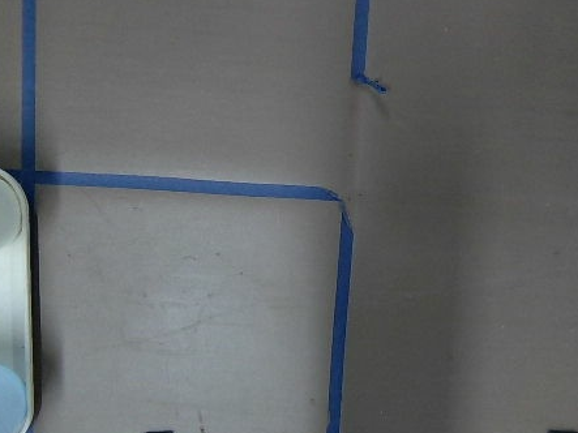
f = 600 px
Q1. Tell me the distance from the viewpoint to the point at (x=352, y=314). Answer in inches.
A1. approx. 18.1 inches

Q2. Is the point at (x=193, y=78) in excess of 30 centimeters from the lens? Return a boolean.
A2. true

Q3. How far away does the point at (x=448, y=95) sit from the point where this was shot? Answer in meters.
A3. approx. 0.437 meters

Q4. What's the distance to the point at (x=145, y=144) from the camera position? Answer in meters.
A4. approx. 0.453 meters

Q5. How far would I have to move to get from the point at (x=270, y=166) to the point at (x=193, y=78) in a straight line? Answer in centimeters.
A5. approx. 8.4 centimeters

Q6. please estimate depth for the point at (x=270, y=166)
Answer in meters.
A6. approx. 0.450 meters

